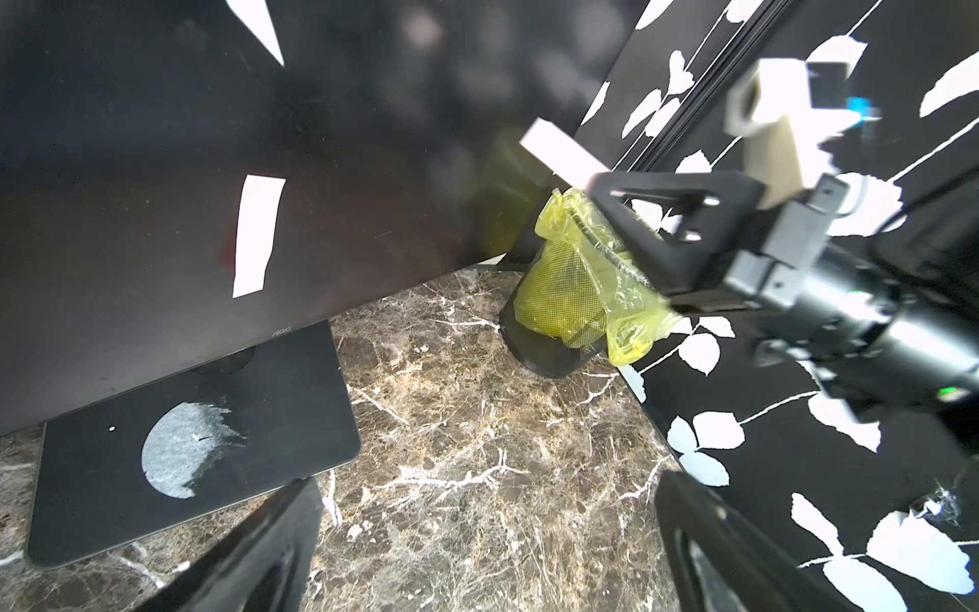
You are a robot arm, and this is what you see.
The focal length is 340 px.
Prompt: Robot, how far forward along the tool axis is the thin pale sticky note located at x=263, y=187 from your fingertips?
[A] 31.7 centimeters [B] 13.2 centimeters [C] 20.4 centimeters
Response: B

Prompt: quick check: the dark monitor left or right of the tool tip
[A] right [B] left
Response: B

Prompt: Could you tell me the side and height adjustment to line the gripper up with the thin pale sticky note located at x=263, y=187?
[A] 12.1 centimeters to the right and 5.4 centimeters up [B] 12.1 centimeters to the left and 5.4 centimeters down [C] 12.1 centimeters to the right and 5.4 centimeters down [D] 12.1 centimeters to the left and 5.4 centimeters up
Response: D

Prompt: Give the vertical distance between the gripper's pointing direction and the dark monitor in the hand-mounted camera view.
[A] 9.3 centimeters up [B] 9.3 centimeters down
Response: A

